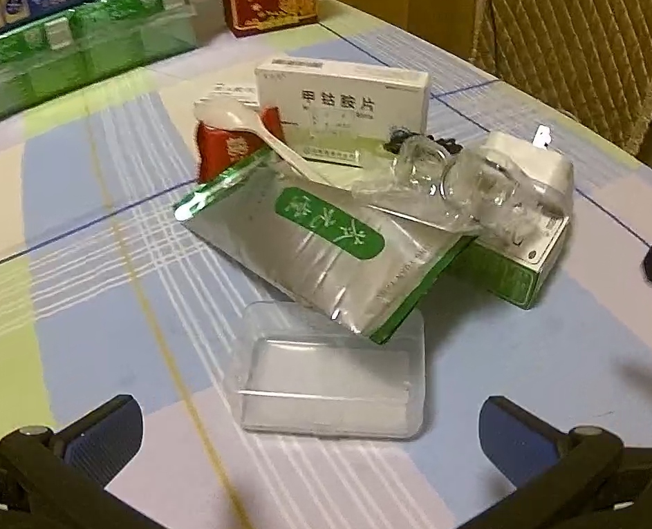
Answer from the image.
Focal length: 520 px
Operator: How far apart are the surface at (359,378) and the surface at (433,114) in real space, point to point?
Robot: approximately 27.1 centimetres
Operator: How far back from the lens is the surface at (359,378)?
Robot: approximately 23.8 centimetres
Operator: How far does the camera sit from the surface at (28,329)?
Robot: approximately 27.2 centimetres
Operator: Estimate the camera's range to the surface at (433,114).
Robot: approximately 42.4 centimetres
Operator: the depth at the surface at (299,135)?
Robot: approximately 37.0 centimetres
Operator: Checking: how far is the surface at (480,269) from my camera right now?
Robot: approximately 27.0 centimetres
